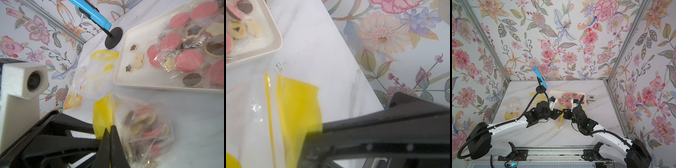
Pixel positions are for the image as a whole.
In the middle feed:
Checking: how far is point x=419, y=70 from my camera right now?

About 627 mm from the camera.

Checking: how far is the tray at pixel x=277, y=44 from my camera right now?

About 338 mm from the camera.

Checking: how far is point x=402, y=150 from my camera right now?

About 98 mm from the camera.

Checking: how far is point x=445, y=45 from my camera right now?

About 585 mm from the camera.

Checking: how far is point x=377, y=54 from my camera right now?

About 651 mm from the camera.

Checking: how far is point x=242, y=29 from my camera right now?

About 276 mm from the camera.

